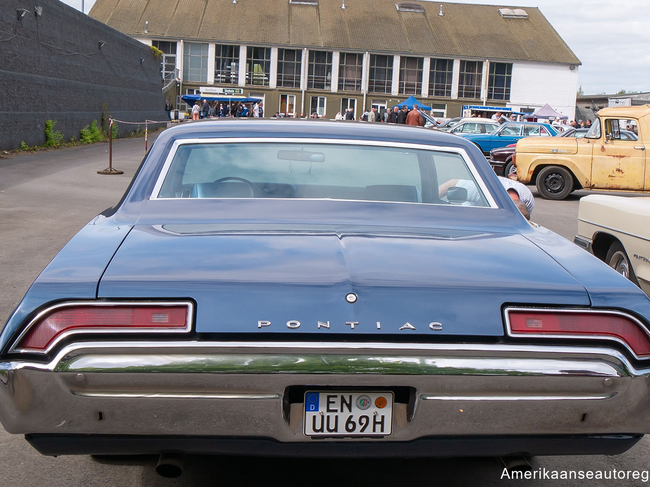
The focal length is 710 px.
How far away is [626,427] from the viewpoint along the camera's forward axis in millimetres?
2328

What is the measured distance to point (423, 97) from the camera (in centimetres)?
6321

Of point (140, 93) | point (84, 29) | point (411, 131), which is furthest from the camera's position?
point (140, 93)

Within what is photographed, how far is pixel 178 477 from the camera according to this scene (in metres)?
2.97

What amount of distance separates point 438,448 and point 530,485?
3.26ft

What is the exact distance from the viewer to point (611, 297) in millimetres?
2346

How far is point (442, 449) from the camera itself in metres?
2.27

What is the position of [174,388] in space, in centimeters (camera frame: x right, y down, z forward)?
(-46, 45, 217)

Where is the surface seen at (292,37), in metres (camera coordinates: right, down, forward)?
(-2.87, -18.12, 62.34)

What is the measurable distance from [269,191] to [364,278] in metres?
1.23

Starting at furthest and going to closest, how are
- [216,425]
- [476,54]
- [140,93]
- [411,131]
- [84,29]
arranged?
1. [476,54]
2. [140,93]
3. [84,29]
4. [411,131]
5. [216,425]

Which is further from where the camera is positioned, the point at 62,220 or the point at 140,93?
the point at 140,93

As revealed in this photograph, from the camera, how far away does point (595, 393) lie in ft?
7.46

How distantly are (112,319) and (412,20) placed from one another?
66.9 meters

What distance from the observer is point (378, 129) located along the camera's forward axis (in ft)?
12.0

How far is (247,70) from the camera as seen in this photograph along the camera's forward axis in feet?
205

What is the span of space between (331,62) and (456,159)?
60993 mm

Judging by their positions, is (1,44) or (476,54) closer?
(1,44)

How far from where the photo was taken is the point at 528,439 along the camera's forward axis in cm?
230

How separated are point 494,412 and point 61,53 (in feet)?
72.7

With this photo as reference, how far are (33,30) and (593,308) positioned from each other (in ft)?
66.1

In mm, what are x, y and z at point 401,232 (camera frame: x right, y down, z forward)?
(311, -44, 2876)

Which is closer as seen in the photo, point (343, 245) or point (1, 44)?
point (343, 245)
